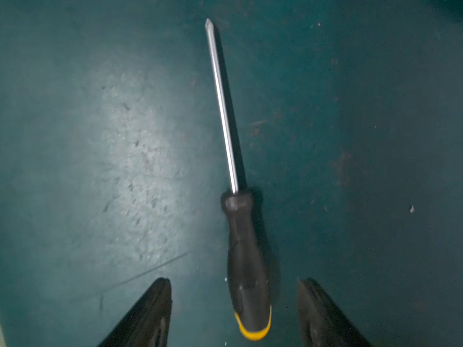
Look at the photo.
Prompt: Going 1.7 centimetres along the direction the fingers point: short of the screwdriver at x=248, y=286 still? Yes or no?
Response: yes

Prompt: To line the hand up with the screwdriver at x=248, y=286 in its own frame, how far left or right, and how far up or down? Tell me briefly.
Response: Move 1.0 centimetres to the right and 3.6 centimetres down.

